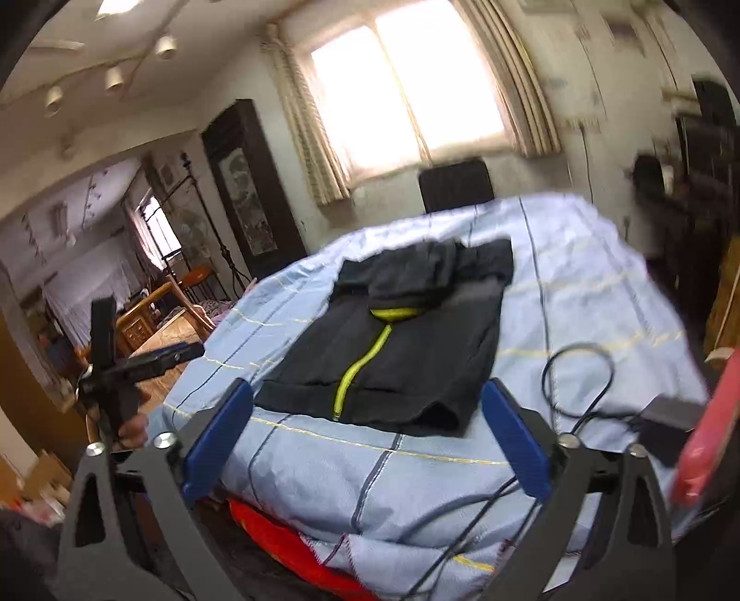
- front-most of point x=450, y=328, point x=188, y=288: Point x=450, y=328.
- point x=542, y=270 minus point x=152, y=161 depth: -196.3 centimetres.
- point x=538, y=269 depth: 45.3 centimetres.
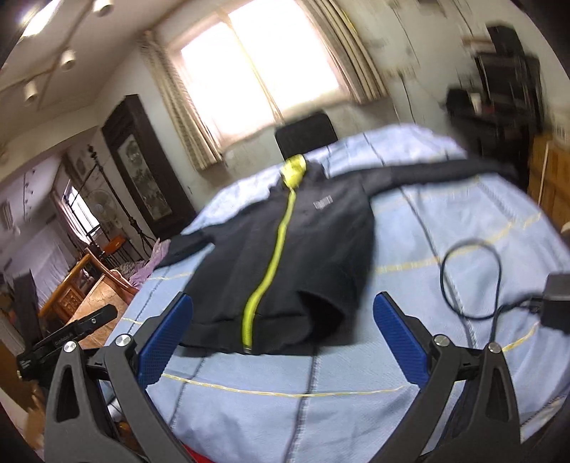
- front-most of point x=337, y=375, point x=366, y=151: Point x=337, y=375.
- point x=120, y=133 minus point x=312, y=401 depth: 137.5 centimetres.
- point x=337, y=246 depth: 32.8 centimetres.
